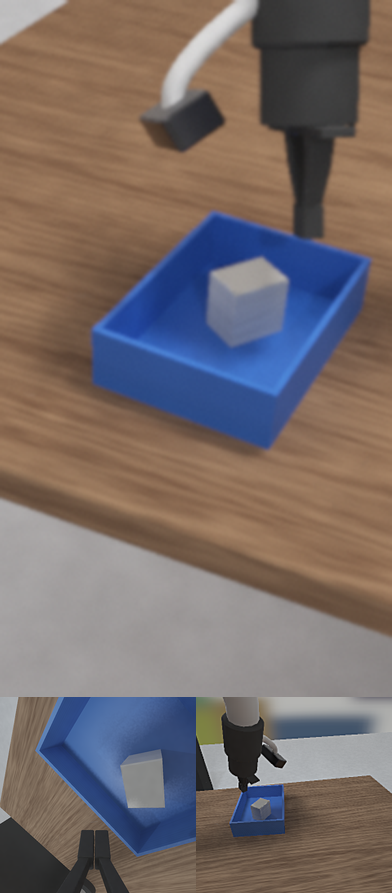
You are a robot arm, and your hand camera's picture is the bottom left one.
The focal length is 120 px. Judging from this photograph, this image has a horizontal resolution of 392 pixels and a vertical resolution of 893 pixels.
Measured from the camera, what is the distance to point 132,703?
0.403 ft

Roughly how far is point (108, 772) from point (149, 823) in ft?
0.31

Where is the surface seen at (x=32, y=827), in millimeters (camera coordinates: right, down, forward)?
(-172, 87, 322)

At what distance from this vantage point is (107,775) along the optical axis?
169mm

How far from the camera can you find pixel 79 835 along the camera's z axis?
10.25 inches

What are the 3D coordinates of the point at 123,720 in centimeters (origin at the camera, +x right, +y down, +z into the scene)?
(2.7, -8.0, 13.2)

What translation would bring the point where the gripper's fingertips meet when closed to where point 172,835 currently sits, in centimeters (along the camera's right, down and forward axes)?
(8.5, 1.2, 4.2)

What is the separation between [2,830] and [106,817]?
1.599 feet

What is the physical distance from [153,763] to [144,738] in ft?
0.17

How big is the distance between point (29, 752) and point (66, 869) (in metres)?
0.48

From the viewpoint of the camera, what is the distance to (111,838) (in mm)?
226

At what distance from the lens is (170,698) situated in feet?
0.37

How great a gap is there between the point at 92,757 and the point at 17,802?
0.782 ft

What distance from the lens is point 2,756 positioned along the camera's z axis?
1.63m

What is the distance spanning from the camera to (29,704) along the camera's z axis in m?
0.17

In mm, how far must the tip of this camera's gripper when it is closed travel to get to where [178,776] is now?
112

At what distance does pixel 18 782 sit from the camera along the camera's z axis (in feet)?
0.84

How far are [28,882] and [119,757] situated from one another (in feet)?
1.66

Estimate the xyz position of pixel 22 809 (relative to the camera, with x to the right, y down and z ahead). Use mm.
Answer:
(-186, 37, 301)

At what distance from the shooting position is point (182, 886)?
0.702ft
